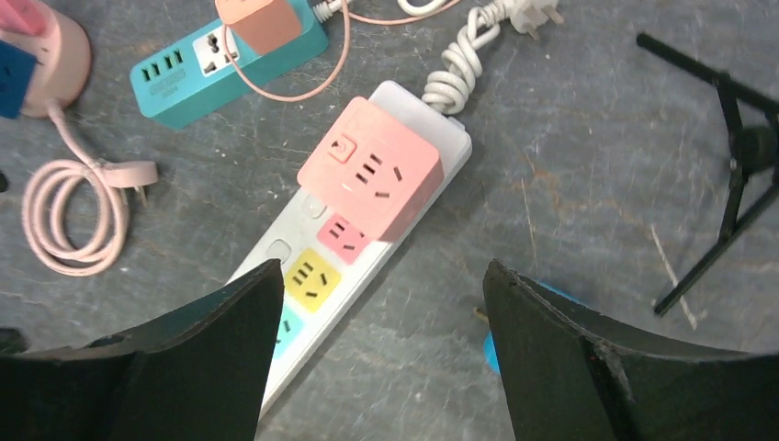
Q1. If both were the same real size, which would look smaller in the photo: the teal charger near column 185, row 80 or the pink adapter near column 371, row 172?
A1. The teal charger.

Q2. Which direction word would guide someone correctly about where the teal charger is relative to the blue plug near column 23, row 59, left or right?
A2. Right.

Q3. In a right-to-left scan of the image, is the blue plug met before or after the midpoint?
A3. After.

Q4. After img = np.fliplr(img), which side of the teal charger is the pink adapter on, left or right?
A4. Left.

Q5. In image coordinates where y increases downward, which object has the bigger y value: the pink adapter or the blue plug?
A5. The pink adapter.

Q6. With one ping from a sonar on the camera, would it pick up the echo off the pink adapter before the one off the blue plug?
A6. Yes.

